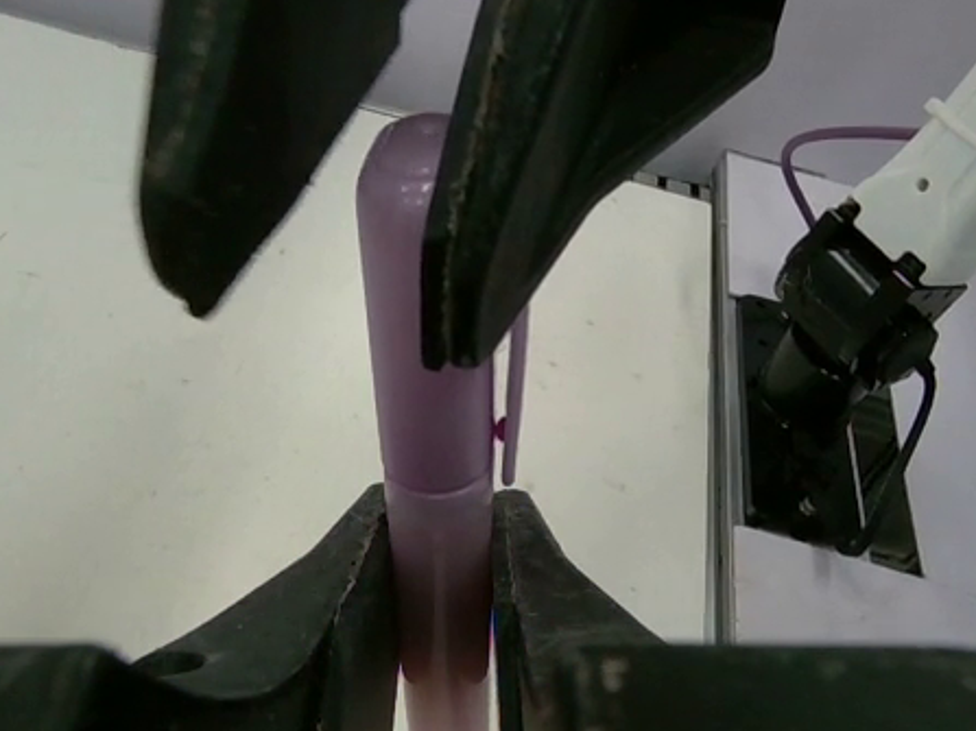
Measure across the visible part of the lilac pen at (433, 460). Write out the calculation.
Physical size ~ 1.4 cm
Edge pixels: (384, 466), (492, 455)
Apparent size = sqrt((492 - 384)**2 + (466 - 455)**2) = 109 px
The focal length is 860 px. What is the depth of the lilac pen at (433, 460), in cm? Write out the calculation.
Depth = focal length * physical size / apparent size = 860 * 1.4 / 109 = 11.0 cm
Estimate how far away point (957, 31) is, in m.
0.645
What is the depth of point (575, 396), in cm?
54.4
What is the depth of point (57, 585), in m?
0.402
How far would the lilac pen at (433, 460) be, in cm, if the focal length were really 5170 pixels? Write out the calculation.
Depth = focal length * physical size / apparent size = 5170 * 1.4 / 109 = 66.4 cm
